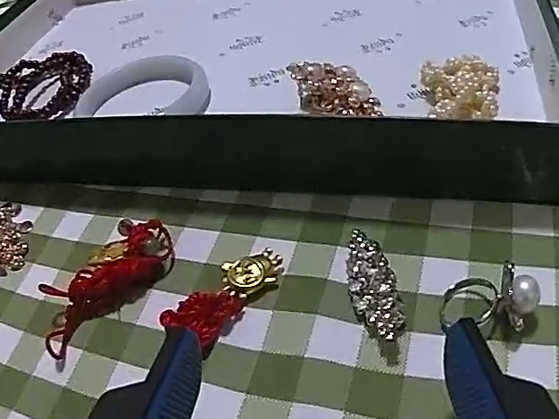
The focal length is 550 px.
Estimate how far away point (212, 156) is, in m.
0.198
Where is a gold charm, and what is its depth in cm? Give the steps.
Location: (250, 275)
Edges: (224, 286), (282, 267)
Apparent size = √((282 - 224)² + (286 - 267)²) = 61 px
True size ≈ 2.0 cm
Distance = focal length × true size / apparent size = 550 × 2.0 / 61 = 18.0 cm
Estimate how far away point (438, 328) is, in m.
0.157
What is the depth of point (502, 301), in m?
0.160
